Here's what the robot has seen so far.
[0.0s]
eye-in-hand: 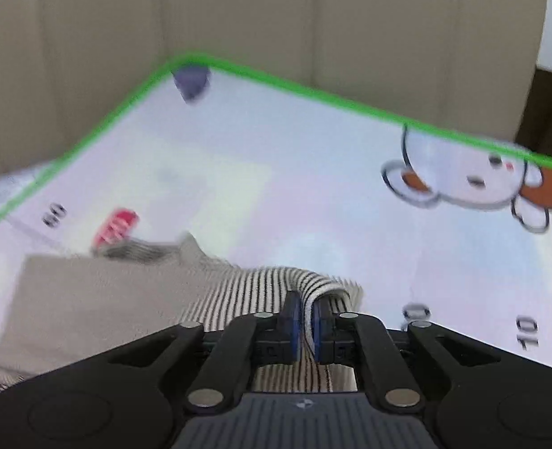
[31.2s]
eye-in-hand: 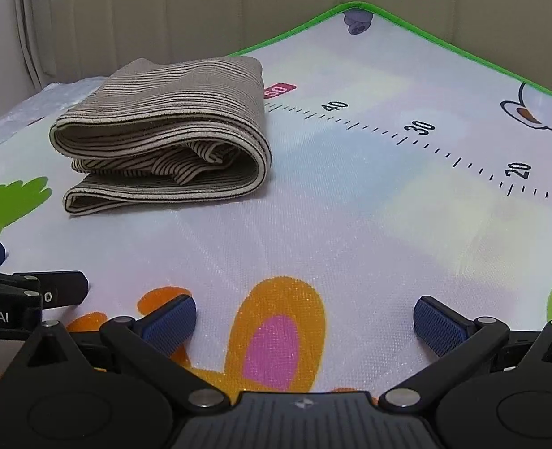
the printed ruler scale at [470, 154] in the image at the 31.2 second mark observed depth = 240 mm.
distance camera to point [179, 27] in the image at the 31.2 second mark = 578 mm.
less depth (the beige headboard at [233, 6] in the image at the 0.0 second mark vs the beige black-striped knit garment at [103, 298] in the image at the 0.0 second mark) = The beige black-striped knit garment.
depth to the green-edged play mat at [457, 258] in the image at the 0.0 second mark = 271 mm.
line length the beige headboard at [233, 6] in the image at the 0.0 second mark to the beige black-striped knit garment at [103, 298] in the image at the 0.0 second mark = 330 mm.
